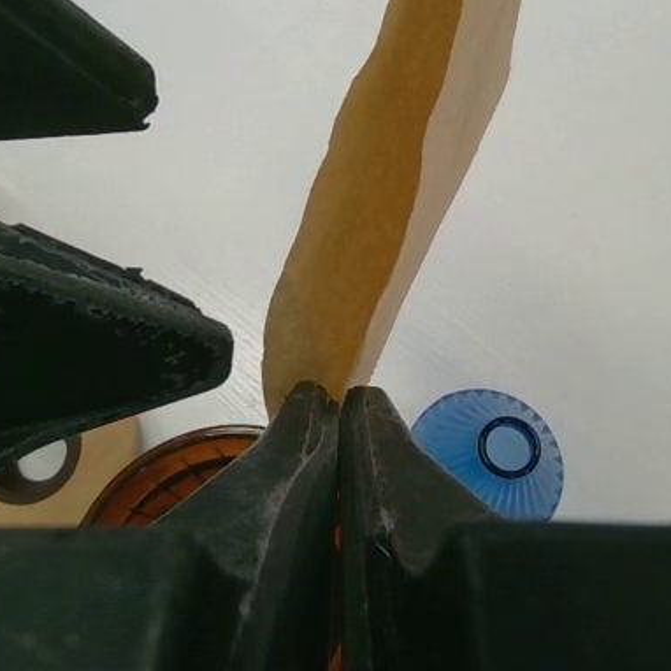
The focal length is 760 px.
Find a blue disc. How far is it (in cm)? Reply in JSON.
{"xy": [483, 432], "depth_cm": 37.7}
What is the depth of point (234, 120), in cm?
52.8
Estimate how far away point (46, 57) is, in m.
0.14
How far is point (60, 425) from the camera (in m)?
0.10
